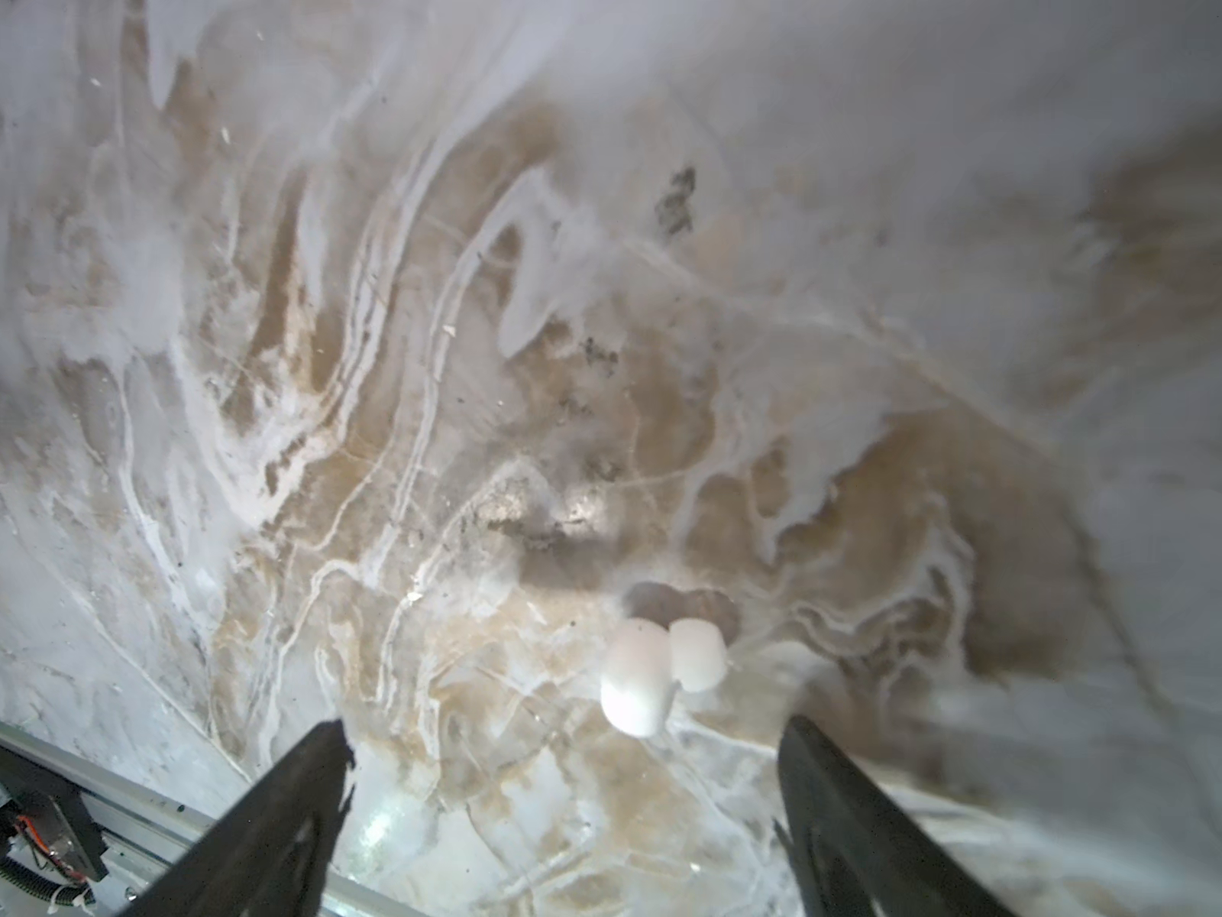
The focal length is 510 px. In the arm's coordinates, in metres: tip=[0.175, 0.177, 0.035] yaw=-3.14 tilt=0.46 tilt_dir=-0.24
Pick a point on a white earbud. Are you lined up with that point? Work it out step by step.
White earbud: pixel (659, 675)
Where the gripper would land: (595, 677)
Offset right in the image ≈ 0.014 m
Offset up in the image ≈ 0.008 m
Image right, in the arm's axes = (cos(yaw), sin(yaw)) = (cos(-3.14), sin(-3.14)) = (-1.000, -0.002)
Image up, in the arm's axes = (-sin(yaw), cos(yaw)) = (0.002, -1.000)
Move = offset right × image right + offset up × image up = 0.014 × (-1.000, -0.002) + 0.008 × (0.002, -1.000) = (-0.014, -0.008) m
New position = tip + move = (0.175, 0.177) + (-0.014, -0.008) = (0.161, 0.169) m
Distance to move = √((-0.014)² + (-0.008)²) = 0.016 m
Lined up (within 0.02 m)? 0.016 < 0.02, so yes
